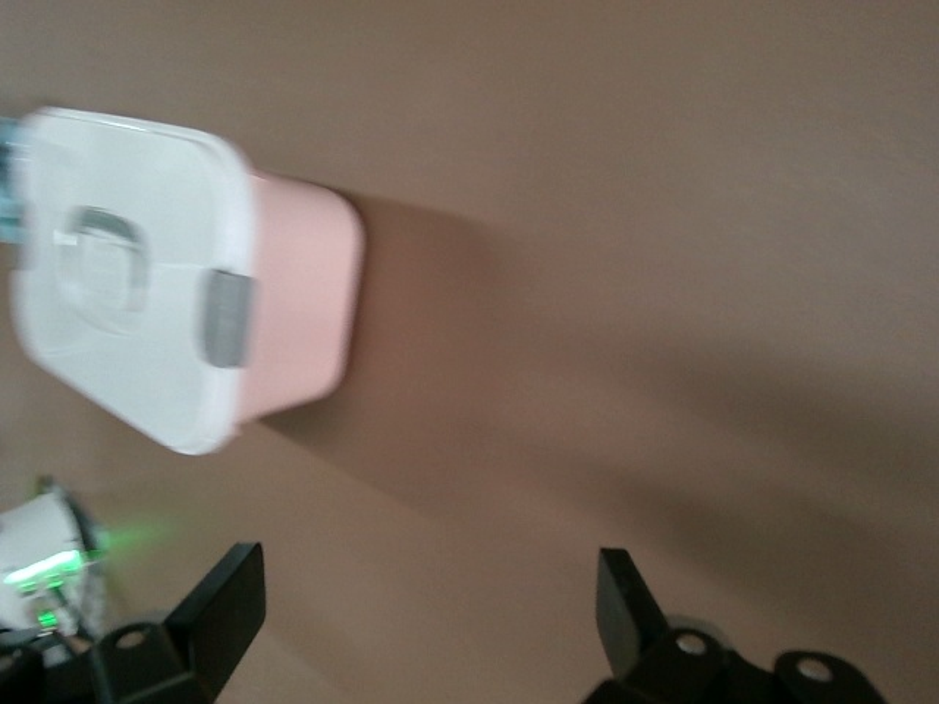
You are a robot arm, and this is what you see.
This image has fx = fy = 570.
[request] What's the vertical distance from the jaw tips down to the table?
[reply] The tips are 0.265 meters up.
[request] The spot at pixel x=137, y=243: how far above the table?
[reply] It's 0.170 meters up.
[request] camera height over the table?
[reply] The camera is at 0.391 meters.
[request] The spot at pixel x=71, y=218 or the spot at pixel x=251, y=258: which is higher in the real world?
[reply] The spot at pixel x=71, y=218 is higher.
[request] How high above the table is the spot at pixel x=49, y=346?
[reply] Its height is 0.173 meters.
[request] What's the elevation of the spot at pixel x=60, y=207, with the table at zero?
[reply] It's 0.175 meters up.
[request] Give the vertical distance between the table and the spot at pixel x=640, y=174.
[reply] Its height is 0.000 meters.
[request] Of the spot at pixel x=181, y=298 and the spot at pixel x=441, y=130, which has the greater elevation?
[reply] The spot at pixel x=181, y=298 is higher.
